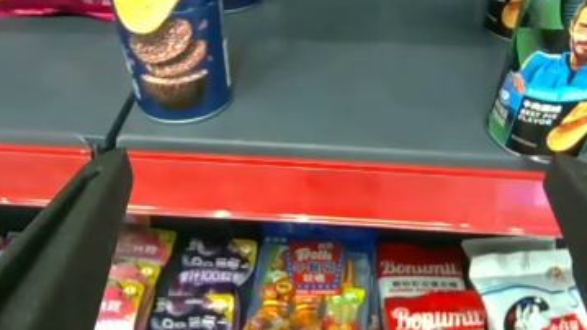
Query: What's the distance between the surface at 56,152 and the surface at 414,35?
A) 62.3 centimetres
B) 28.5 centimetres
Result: B) 28.5 centimetres
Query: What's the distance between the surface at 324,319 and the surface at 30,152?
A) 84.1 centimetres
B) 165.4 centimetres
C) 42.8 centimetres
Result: C) 42.8 centimetres
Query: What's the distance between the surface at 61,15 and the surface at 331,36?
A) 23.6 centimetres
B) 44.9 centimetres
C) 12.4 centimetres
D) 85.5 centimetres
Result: A) 23.6 centimetres
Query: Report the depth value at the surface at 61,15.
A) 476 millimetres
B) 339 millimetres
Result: A) 476 millimetres
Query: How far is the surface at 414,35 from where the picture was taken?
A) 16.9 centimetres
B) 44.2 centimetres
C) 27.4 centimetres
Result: B) 44.2 centimetres
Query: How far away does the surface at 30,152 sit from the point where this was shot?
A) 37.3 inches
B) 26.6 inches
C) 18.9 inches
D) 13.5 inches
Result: D) 13.5 inches
